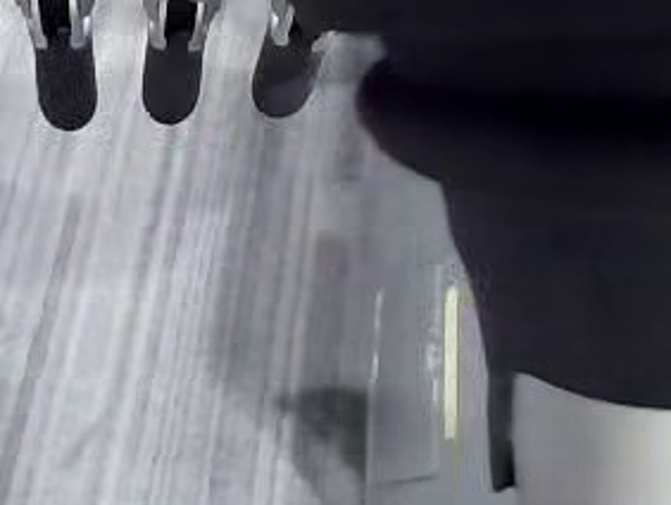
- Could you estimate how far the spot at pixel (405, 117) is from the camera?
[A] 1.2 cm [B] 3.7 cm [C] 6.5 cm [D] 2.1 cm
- [C] 6.5 cm
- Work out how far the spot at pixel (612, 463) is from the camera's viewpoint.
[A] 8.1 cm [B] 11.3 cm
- [A] 8.1 cm
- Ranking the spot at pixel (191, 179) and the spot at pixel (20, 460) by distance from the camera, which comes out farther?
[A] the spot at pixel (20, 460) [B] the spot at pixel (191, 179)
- [B] the spot at pixel (191, 179)
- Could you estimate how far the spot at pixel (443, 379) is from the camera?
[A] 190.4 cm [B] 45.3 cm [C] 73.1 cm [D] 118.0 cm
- [B] 45.3 cm
